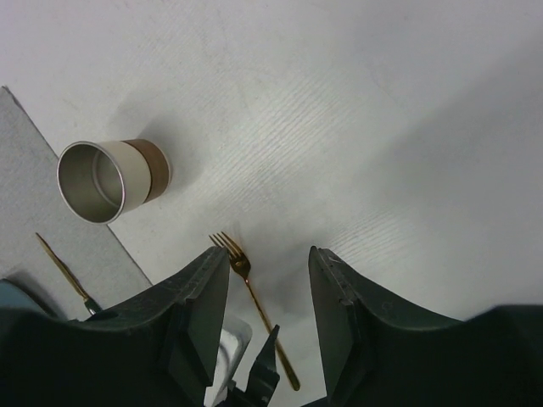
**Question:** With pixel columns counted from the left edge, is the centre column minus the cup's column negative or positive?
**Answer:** positive

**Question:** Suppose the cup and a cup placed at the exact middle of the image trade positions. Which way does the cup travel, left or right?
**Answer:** right

